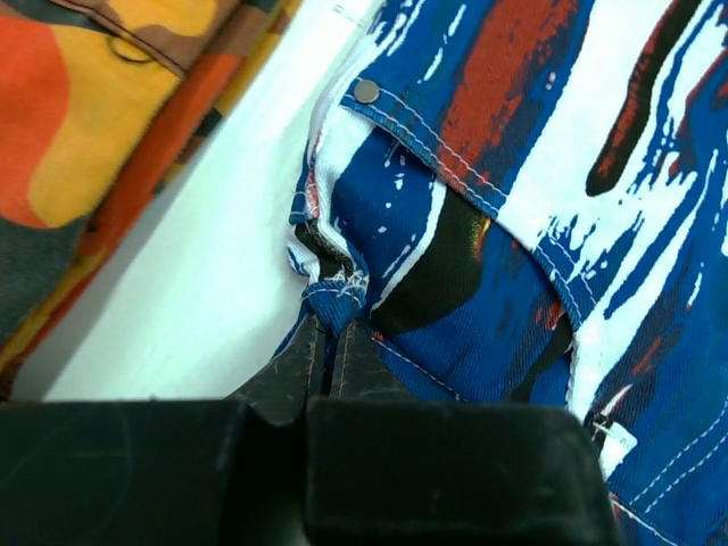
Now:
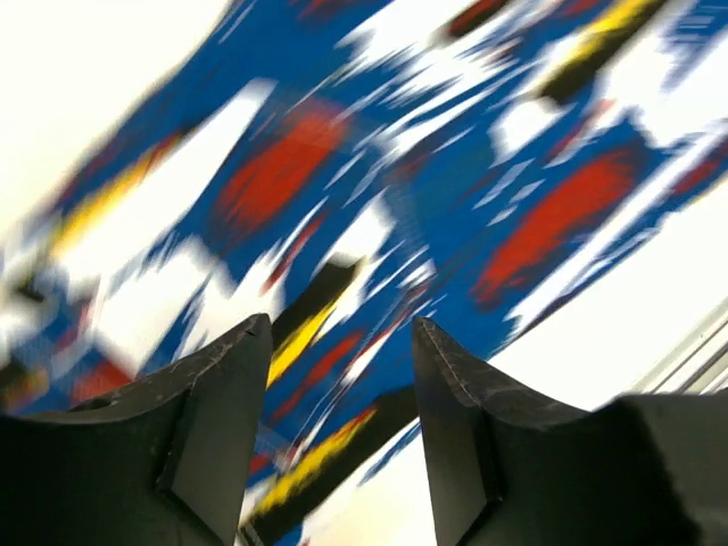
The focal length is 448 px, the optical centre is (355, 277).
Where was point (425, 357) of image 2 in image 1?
on the gripper
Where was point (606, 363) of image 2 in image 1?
out of view
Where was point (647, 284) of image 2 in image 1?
out of view
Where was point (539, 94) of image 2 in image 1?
out of view
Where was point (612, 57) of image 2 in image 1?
out of view
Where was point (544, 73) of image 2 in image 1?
out of view
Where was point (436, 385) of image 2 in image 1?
on the gripper
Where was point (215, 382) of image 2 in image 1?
on the gripper
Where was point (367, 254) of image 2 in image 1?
out of view
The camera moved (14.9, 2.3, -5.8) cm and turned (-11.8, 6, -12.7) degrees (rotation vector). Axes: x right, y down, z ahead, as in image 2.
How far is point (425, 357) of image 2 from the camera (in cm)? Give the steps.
Match in image 1: it moves with the camera, so can't triangulate
Depth ~ 11.0 cm
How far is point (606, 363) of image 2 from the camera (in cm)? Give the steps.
Match in image 1: out of view, so can't triangulate
Depth ~ 29.2 cm
